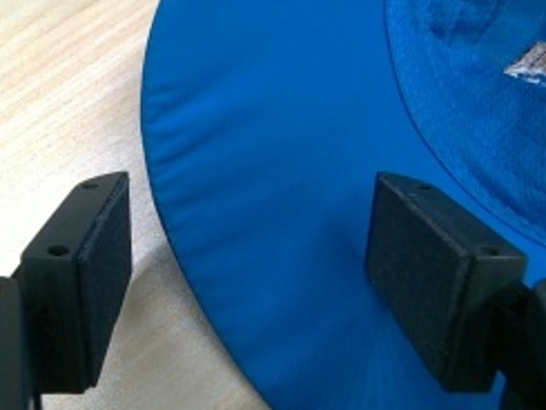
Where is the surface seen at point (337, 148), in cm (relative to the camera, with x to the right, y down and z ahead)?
(1.4, -1.2, 10.8)

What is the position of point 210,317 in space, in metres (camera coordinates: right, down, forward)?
(-0.013, 0.023, 0.099)

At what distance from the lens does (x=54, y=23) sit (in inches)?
5.58

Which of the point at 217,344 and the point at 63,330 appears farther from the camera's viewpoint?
the point at 217,344

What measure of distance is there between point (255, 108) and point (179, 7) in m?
0.031

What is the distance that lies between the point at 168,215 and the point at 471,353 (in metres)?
0.061

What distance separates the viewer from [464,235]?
7.8 centimetres

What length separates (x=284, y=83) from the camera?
111 mm

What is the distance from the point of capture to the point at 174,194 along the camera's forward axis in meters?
0.101

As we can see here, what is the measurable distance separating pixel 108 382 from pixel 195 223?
0.126 ft

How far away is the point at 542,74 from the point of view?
0.421ft

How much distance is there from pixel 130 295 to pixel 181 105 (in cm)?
4.4

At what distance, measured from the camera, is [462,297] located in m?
0.074

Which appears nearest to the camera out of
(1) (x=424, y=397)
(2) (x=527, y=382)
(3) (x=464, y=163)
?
(2) (x=527, y=382)

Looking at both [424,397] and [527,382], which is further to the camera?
[424,397]

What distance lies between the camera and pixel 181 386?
0.100m

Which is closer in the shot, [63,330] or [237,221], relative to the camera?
[63,330]

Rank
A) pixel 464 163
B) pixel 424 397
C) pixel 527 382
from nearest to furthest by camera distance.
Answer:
1. pixel 527 382
2. pixel 424 397
3. pixel 464 163

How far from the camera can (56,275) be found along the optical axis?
68 millimetres

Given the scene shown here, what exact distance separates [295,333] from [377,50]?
0.231 feet

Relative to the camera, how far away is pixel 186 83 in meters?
0.107

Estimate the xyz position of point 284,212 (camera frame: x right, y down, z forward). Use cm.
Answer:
(0.2, 0.2, 10.2)
